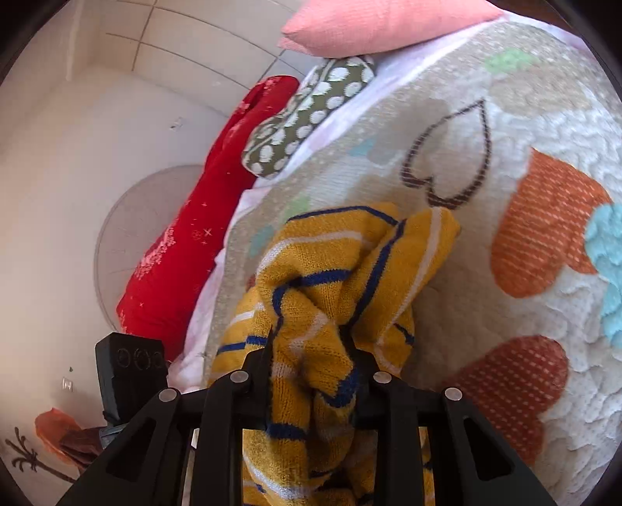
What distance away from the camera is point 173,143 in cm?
158.3

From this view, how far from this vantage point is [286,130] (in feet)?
1.593

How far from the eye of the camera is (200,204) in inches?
27.11

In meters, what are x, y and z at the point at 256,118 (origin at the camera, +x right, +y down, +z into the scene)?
(-0.195, -0.584, 0.785)

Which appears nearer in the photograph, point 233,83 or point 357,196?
point 357,196

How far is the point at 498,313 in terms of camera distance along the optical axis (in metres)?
0.112

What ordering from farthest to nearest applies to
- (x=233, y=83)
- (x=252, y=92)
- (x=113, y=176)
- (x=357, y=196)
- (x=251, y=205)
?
(x=233, y=83) → (x=113, y=176) → (x=252, y=92) → (x=251, y=205) → (x=357, y=196)

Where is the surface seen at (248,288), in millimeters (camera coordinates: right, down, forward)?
(-109, 38, 441)

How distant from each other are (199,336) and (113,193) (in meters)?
1.422

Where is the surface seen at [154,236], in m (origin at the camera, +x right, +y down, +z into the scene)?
(-1.031, -0.217, 1.373)

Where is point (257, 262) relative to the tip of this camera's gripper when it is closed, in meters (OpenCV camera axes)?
(-0.096, -0.047, 0.328)

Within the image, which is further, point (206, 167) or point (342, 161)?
point (206, 167)

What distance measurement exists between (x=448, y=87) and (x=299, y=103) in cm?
36.0

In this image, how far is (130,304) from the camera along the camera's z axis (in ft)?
2.327

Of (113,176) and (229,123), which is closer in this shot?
(229,123)

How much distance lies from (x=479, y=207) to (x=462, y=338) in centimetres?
10.0

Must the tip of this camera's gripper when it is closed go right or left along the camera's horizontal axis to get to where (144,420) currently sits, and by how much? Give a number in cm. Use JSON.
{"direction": "left", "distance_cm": 5.3}

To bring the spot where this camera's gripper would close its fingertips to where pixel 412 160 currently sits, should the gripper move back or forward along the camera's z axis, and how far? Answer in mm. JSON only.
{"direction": "forward", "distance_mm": 90}

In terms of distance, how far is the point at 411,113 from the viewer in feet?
0.776

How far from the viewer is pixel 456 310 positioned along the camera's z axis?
139 millimetres

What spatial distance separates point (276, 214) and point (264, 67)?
1.868 m

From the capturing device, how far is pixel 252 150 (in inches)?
20.89

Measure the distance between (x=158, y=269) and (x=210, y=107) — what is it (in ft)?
6.651

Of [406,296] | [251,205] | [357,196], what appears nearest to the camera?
[406,296]

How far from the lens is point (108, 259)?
113.9 cm

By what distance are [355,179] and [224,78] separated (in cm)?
215.5

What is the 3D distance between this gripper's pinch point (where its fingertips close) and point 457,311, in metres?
0.103
